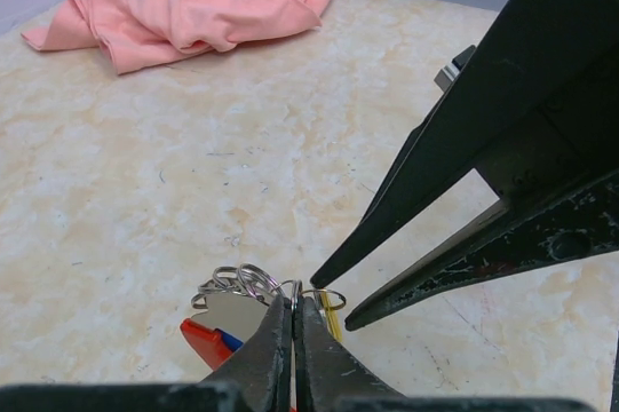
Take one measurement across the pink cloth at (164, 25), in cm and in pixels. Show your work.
Physical size ≈ 30.2 cm
Edge pixels: (50, 25), (320, 25)
Size in pixels = 320 - 50 = 270 px
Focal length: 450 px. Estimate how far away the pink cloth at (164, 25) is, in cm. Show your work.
Distance = focal length * physical size / size in pixels = 450 * 30.2 / 270 = 50.3 cm
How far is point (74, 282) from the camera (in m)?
0.32
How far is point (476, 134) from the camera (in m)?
0.11
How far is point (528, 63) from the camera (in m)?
0.10
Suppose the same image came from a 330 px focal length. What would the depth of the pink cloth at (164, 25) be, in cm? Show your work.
Distance = focal length * physical size / size in pixels = 330 * 30.2 / 270 = 36.9 cm
